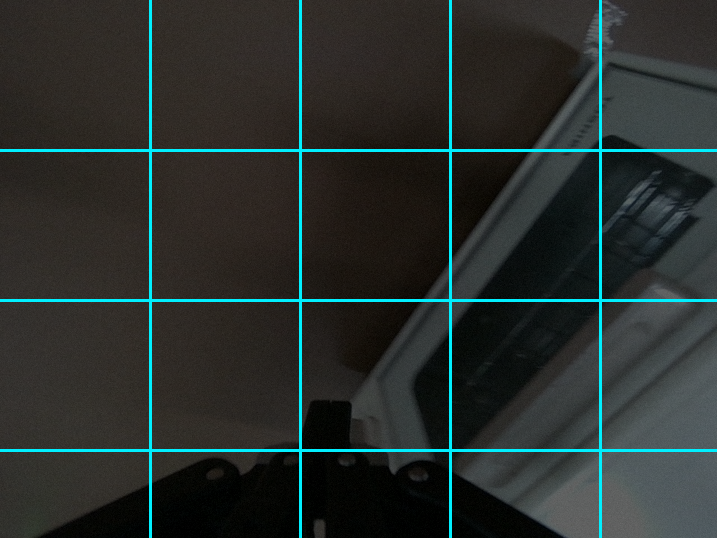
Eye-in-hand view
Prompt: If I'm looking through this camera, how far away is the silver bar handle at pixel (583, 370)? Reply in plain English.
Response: Somewhere near 0.182 meters.

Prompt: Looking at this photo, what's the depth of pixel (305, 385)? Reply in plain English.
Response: Roughly 0.429 meters.

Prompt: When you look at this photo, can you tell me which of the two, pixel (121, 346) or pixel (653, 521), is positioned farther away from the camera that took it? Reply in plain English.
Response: Pixel (121, 346) is more distant.

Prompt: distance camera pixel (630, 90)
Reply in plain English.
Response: 0.247 meters from the camera.

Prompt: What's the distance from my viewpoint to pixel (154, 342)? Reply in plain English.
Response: Its depth is about 0.369 meters.

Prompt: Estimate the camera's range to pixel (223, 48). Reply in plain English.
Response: Somewhere near 0.259 meters.

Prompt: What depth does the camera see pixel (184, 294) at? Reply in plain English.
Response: The depth is 0.348 meters.

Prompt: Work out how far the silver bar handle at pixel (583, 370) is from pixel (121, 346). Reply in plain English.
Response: roughly 0.352 meters

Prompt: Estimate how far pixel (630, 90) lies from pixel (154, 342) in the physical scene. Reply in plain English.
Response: About 0.393 meters.

